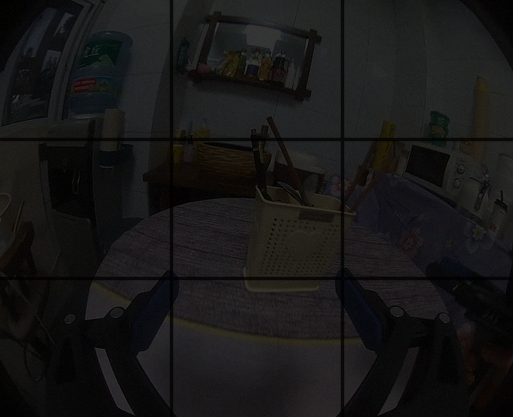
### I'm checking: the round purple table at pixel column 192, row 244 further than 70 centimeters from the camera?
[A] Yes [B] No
[B] No

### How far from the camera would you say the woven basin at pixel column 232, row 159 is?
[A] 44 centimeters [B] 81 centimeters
[B] 81 centimeters

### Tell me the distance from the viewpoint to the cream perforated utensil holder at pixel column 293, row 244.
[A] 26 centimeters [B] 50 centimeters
[A] 26 centimeters

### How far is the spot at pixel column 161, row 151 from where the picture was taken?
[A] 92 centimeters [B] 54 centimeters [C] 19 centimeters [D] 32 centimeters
[A] 92 centimeters

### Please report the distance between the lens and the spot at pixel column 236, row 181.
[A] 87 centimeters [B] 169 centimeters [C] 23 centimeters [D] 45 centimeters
[A] 87 centimeters

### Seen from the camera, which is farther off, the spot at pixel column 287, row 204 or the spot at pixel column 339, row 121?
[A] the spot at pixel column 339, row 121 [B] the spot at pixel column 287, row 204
[A] the spot at pixel column 339, row 121

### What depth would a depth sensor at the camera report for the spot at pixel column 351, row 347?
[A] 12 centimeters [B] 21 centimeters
[B] 21 centimeters

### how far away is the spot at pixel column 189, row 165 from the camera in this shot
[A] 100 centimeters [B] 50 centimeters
[A] 100 centimeters

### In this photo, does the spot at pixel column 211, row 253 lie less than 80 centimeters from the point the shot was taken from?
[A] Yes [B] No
[A] Yes

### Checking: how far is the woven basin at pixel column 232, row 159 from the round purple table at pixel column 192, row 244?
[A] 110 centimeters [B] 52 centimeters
[B] 52 centimeters

